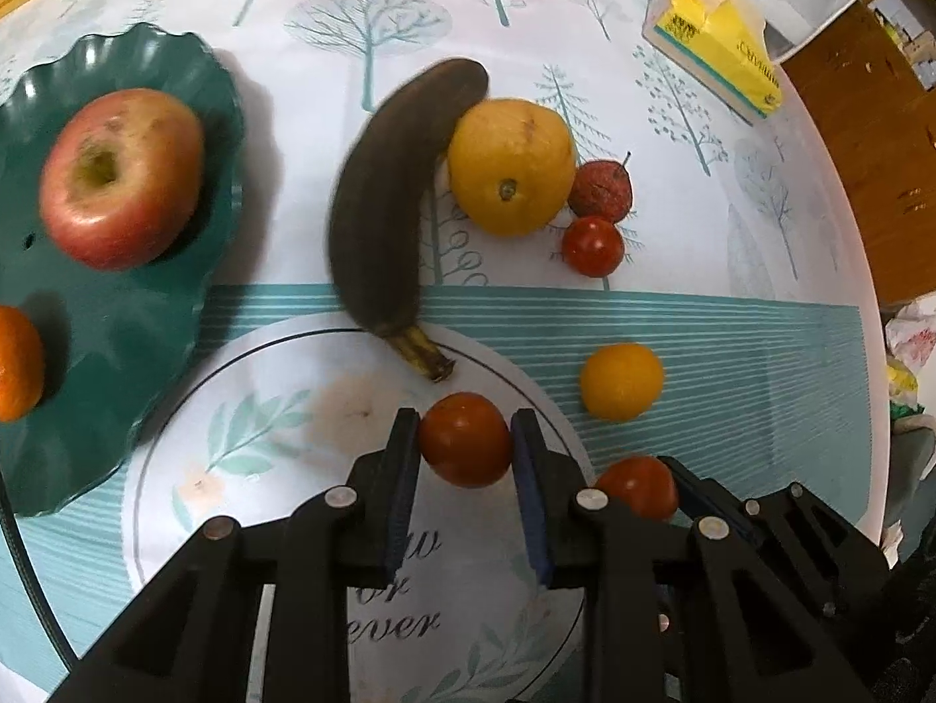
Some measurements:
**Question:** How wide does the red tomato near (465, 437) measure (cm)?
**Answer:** 2.6 centimetres

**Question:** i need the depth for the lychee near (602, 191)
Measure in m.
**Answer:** 0.168 metres

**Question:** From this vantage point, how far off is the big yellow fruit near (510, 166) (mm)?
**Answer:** 135 millimetres

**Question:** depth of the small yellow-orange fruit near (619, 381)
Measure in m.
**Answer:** 0.145 metres

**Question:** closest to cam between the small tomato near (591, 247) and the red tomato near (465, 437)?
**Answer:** the red tomato

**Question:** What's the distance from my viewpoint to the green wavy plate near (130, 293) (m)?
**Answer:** 0.121 metres

